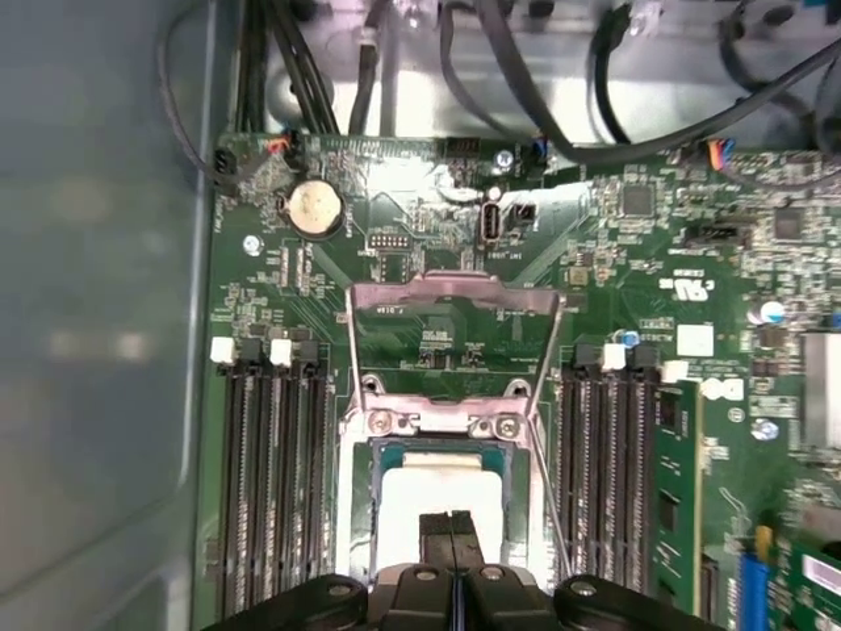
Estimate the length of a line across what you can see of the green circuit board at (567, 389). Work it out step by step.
True size ≈ 22.3 cm
Opposite edges: (207, 380), (801, 395)
Size in the image = √((801 − 207)² + (395 − 380)²) = 594 px
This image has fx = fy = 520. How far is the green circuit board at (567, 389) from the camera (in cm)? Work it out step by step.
Distance from the camera = focal length × true size ÷ size in the image = 520 × 22.3 ÷ 594 = 19.5 cm
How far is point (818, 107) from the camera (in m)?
0.19
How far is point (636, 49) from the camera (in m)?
0.22
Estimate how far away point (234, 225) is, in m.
0.20
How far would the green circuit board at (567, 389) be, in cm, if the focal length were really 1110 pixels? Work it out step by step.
Distance from the camera = focal length × true size ÷ size in the image = 1110 × 22.3 ÷ 594 = 41.7 cm
